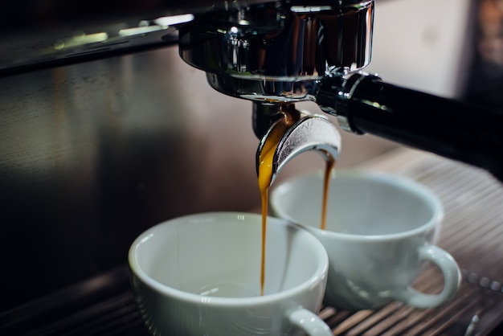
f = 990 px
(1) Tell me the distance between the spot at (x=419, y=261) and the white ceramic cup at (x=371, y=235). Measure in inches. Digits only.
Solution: 1.0
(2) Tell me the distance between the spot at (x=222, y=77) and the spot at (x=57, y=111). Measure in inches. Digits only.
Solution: 3.8
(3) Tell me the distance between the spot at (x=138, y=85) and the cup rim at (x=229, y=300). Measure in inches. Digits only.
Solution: 5.5
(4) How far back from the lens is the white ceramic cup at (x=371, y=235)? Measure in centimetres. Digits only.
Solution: 47.4
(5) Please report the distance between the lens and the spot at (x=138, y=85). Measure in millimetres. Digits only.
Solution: 491
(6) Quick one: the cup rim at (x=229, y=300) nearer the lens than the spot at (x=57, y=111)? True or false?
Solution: true
